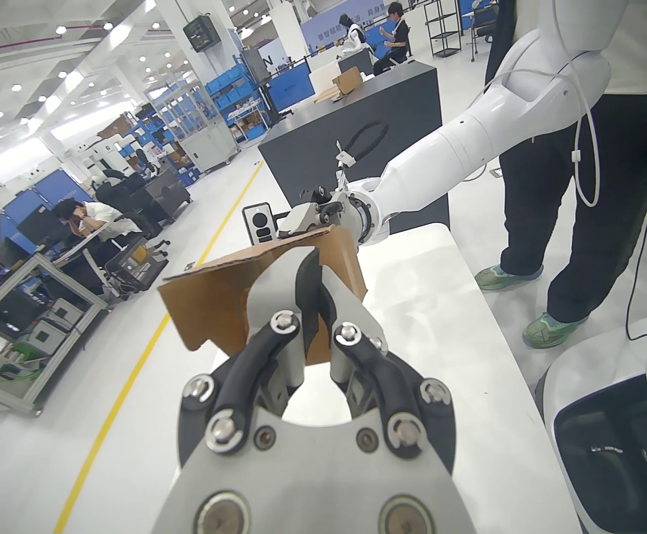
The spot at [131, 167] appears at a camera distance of 3.83 meters.
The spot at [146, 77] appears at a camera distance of 5.89 meters.
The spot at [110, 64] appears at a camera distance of 5.43 meters.
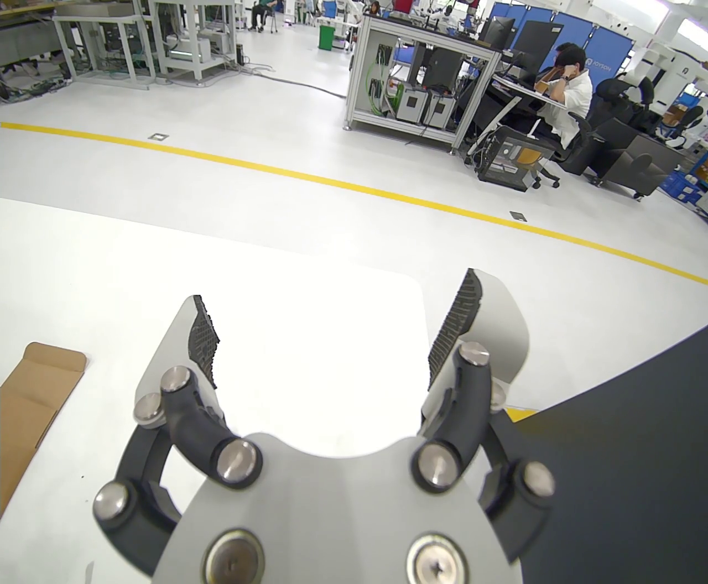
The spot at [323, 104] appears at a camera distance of 3.04 meters.
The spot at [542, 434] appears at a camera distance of 0.73 meters.
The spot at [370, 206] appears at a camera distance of 1.79 meters.
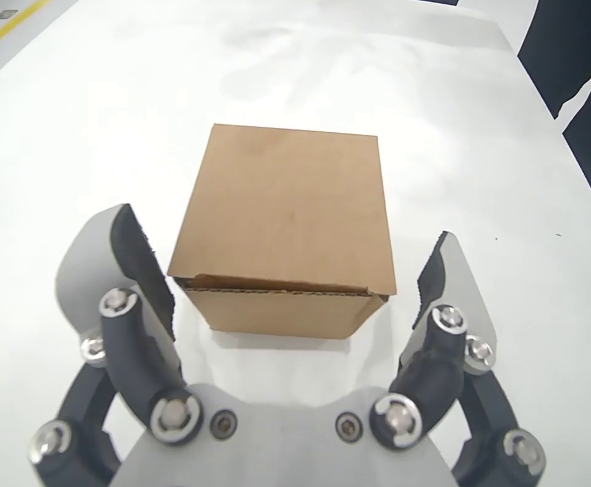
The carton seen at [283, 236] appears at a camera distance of 0.11 meters.
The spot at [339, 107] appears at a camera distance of 0.28 meters.
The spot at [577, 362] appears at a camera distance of 0.18 meters.
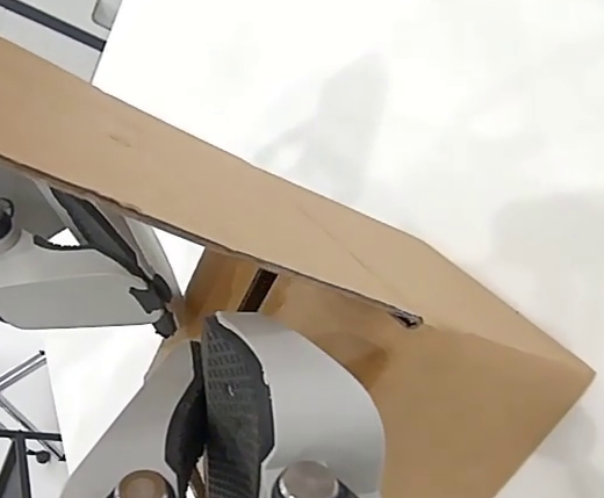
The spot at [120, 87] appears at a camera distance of 0.50 meters.
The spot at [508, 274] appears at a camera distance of 0.18 meters.
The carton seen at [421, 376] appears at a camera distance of 0.13 meters.
